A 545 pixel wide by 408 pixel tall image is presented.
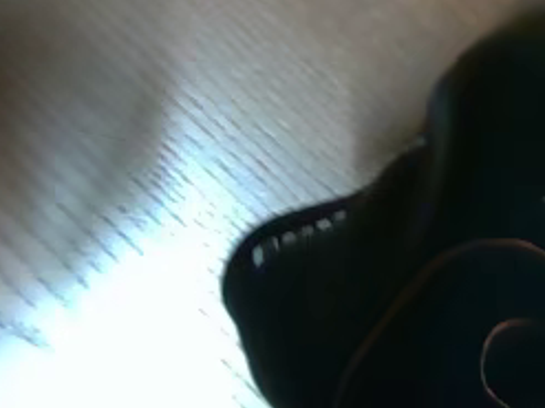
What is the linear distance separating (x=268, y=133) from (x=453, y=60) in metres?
0.06

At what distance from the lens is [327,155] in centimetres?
23.7

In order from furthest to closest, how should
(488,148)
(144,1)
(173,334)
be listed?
1. (173,334)
2. (144,1)
3. (488,148)

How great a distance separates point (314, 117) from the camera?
0.24 meters

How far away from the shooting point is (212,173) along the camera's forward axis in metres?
0.24

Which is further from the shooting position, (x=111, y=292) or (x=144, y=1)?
(x=111, y=292)

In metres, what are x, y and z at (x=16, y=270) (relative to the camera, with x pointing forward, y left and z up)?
(0.265, 0.086, -0.023)

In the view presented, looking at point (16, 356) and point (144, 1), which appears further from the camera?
point (16, 356)

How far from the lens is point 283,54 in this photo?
0.23m

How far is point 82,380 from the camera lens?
0.880 feet

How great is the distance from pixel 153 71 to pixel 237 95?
2.8 cm

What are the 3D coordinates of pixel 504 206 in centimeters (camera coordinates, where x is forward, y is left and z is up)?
(21.3, -7.1, 0.0)

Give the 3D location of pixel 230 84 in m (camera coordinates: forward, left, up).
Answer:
(0.239, 0.012, 0.038)

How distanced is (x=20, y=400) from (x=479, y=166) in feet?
0.60

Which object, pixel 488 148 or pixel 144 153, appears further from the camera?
pixel 144 153

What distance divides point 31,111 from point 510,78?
0.509ft

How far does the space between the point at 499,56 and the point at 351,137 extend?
5.4 centimetres

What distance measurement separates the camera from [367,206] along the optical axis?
231 millimetres

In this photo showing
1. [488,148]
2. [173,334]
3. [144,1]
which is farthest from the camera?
[173,334]

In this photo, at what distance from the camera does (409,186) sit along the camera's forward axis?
22.5cm

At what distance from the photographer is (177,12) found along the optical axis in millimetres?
238

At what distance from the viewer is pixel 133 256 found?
256mm

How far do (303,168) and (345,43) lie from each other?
43mm
